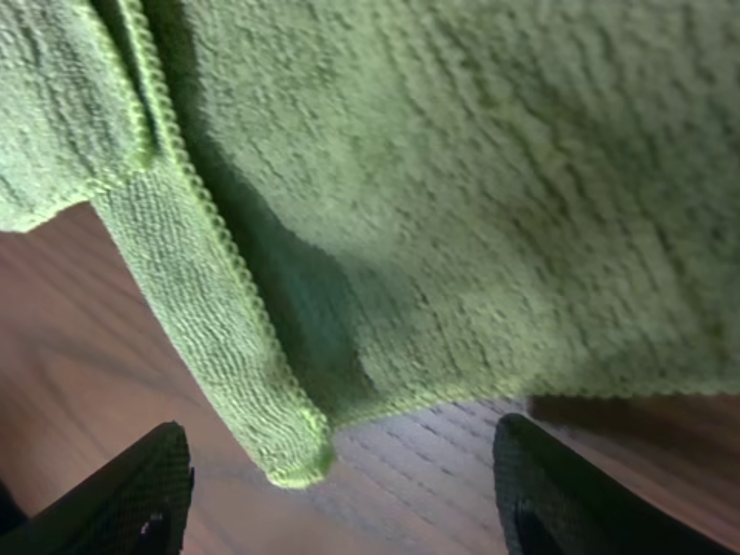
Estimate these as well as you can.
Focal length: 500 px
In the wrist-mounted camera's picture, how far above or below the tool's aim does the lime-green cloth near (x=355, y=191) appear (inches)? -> up 1.9
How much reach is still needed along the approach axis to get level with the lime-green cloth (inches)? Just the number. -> 0.4
